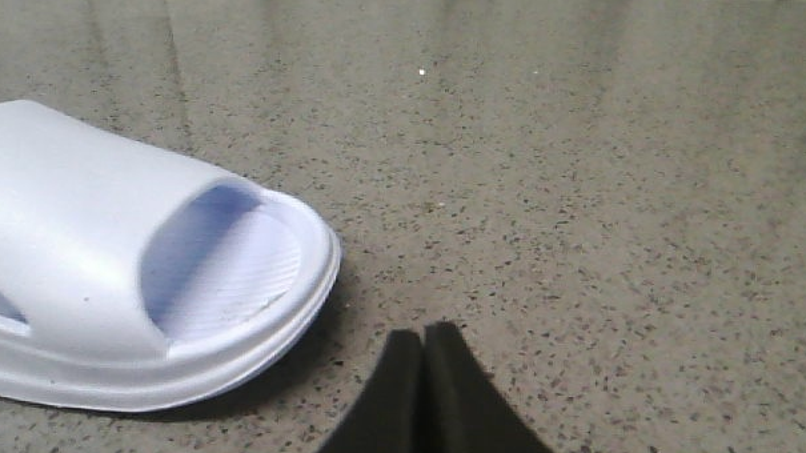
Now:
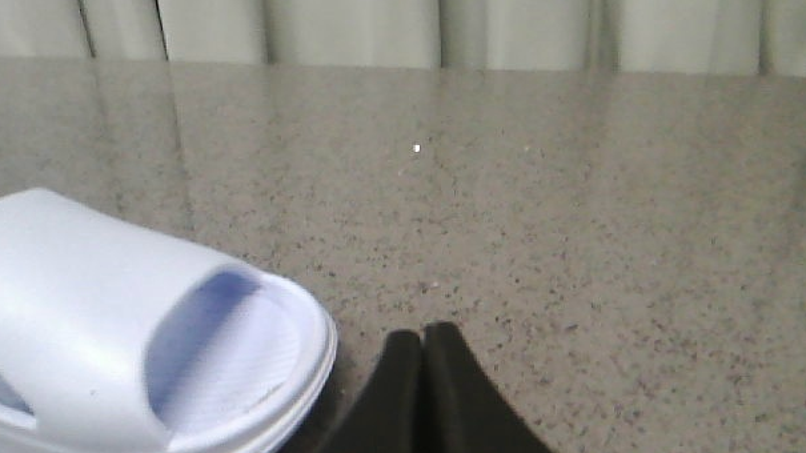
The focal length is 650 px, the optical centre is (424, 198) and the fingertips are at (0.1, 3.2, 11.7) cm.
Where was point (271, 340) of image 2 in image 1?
[272, 254]
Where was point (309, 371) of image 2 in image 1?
[312, 283]
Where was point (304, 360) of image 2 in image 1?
[306, 272]
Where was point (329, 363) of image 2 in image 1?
[332, 276]
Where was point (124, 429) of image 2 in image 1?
[121, 337]
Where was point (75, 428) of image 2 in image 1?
[70, 335]
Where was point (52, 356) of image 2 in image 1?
[44, 264]
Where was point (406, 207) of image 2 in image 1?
[412, 129]
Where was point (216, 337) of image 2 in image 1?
[216, 251]
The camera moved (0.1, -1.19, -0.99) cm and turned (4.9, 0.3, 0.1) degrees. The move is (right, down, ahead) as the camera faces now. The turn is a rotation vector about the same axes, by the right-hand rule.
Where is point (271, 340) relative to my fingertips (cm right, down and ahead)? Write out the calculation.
Same point in image 1: (272, 254)
Lens distortion: small
Corrected for the turn = (272, 254) rotated by (-4.9, -0.3, -0.1) degrees = (267, 311)
Parallax in y = 311 - 340 = -29 px
Pixels from centre = 311 - 198 = 113 px
Depth = (focal length * move down - pixels from centre * move ahead) / parallax = (650 * (-1.19) - 113 * (-0.99)) / (-29) = (-773.5 - (-111.87)) / (-29) = -661.63 / (-29) = 22.8 cm
Right of the camera = (x - centre x) * depth / focal length = (271 - 424) * 22.8 / 650 = -5.4 cm
Down from the camera = (y - centre y) * depth / focal length = (340 - 198) * 22.8 / 650 = 5.0 cm
Offset = (right, down, depth) - fingertips = (-5.4, 5.0, 22.8) - (0.1, 3.2, 11.7) = (-5.5, 1.8, 11.1) cm
Between the fingers? no
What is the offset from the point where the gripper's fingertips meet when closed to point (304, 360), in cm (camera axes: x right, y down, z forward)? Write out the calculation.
Same point in image 1: (306, 272)
Lens distortion: small
Corrected for the turn = (306, 272) rotated by (-4.9, -0.3, -0.1) degrees = (301, 329)
Parallax in y = 329 - 360 = -31 px
Pixels from centre = 329 - 198 = 131 px
Depth = (focal length * move down - pixels from centre * move ahead) / parallax = (650 * (-1.19) - 131 * (-0.99)) / (-31) = (-773.5 - (-129.69)) / (-31) = -643.81 / (-31) = 20.8 cm
Right of the camera = (x - centre x) * depth / focal length = (304 - 424) * 20.8 / 650 = -3.8 cm
Down from the camera = (y - centre y) * depth / focal length = (360 - 198) * 20.8 / 650 = 5.2 cm
Offset = (right, down, depth) - fingertips = (-3.8, 5.2, 20.8) - (0.1, 3.2, 11.7) = (-3.9, 2.0, 9.1) cm
Between the fingers? no
